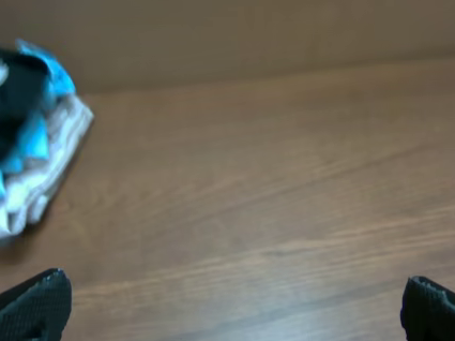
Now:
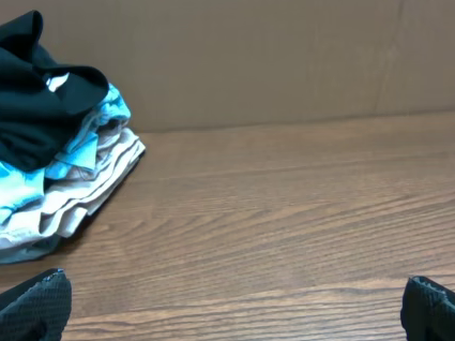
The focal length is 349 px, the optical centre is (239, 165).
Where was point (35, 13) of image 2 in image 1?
out of view
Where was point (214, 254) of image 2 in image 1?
[166, 227]
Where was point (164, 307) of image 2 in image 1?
[127, 278]
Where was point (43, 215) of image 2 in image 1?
[9, 213]
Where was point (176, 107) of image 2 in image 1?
[119, 69]
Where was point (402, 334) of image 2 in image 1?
[309, 285]
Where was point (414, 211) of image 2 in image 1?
[333, 177]
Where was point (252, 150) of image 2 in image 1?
[196, 114]
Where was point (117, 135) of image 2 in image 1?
[64, 110]
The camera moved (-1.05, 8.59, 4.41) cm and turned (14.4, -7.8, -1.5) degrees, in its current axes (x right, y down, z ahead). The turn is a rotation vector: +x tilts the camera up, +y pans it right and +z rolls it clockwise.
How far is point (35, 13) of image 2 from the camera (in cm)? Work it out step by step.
Same point in image 1: out of view, so can't triangulate
Estimated depth ≈ 36.1 cm
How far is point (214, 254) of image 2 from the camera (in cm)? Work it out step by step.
Same point in image 1: (166, 227)
Lens distortion: small
Without the rotation = (166, 227) rotated by (-14.4, 7.8, 1.5) degrees = (208, 320)
Parallax in y = 320 − 254 = 66 px
Pixels from centre = 320 − 165 = 155 px
Depth = (focal length × move down − pixels from centre × move ahead) / parallax = (349 × 8.59 − 155 × 4.41) / 66 = (2997.91 − 683.55) / 66 = 2314.36 / 66 = 35.1 cm
